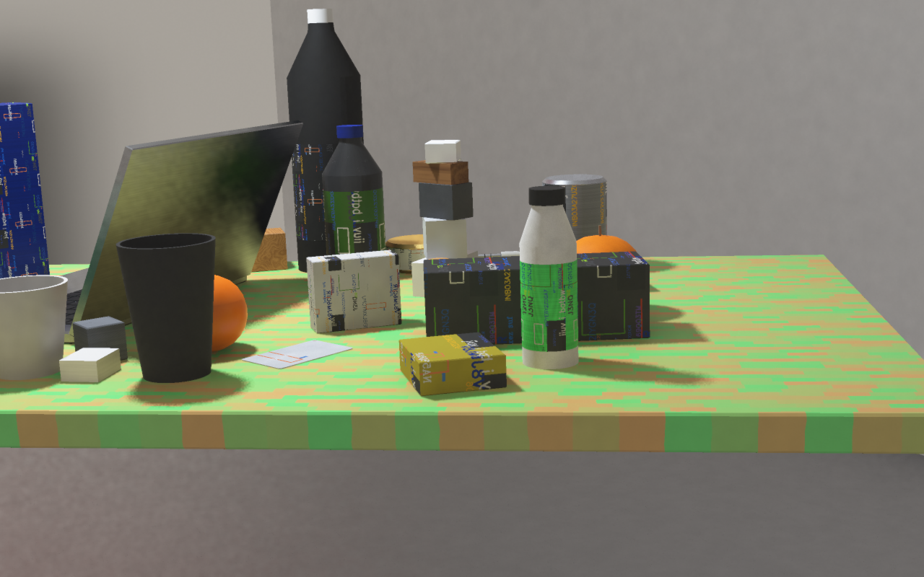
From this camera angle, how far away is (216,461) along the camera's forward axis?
3.493m

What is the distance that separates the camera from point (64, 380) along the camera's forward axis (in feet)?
3.379

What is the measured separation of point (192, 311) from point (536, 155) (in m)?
3.596

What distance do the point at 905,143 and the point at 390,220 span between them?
2.646 m

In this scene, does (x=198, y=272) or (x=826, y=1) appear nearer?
(x=198, y=272)

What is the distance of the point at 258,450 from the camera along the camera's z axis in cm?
358.1

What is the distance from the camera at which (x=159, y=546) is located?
291.2 centimetres

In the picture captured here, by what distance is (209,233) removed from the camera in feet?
4.275

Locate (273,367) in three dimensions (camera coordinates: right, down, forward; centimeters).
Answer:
(-16.1, 6.8, 105.0)

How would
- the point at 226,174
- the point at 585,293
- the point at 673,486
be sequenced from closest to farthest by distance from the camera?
1. the point at 585,293
2. the point at 226,174
3. the point at 673,486

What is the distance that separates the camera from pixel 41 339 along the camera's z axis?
1.037 m

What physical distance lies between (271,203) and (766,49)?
2517 mm

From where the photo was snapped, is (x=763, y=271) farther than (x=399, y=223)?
No

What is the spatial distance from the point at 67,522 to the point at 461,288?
7.539ft

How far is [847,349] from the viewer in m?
1.045

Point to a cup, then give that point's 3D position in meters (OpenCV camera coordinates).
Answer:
(170, 303), at (-0.236, 0.012, 0.994)

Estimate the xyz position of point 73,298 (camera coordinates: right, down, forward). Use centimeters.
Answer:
(-41.5, 1.1, 131.0)

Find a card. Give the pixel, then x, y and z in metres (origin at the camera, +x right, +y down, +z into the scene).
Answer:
(297, 354), at (-0.146, 0.059, 1.090)

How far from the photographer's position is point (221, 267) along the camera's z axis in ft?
4.488
